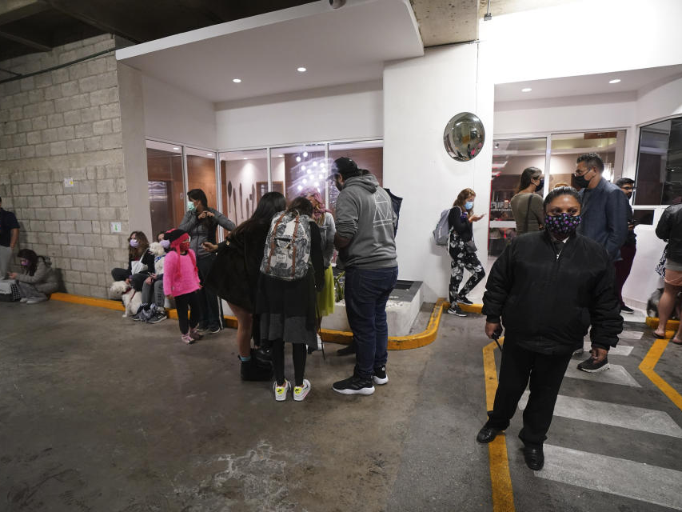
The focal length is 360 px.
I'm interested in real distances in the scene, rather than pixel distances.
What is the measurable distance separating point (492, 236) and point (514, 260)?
4.68 meters

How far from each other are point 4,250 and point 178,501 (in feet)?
23.6

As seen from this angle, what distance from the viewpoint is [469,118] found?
524 centimetres

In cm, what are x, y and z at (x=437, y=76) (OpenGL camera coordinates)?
(143, 267, -534)

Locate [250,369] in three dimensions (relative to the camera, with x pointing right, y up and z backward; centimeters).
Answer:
(-87, -108, -339)

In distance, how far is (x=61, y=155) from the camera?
6.17 meters

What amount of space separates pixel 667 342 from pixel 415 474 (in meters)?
3.95

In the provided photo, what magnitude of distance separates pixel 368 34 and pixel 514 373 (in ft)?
14.3

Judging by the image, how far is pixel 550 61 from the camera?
16.4 ft

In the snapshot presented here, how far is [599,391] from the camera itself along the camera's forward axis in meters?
3.20

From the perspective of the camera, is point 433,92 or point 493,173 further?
point 493,173

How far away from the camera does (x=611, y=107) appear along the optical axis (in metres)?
5.73

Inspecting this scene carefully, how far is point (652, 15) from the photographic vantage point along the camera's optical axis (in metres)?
4.58

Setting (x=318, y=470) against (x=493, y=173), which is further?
(x=493, y=173)

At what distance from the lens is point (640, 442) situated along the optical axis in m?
2.50

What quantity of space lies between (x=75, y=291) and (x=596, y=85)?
9.35 metres

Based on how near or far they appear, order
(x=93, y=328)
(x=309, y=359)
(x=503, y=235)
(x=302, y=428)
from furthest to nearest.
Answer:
(x=503, y=235)
(x=93, y=328)
(x=309, y=359)
(x=302, y=428)

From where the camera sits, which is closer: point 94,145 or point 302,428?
point 302,428

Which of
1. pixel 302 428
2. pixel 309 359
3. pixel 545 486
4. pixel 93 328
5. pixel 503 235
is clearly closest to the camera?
pixel 545 486

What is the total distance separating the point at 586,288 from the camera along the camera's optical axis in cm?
202

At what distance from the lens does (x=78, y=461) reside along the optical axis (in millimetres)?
2365

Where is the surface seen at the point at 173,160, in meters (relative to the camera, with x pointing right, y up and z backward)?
(-3.24, 1.85, -6.84)

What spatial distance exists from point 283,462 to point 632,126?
22.6ft
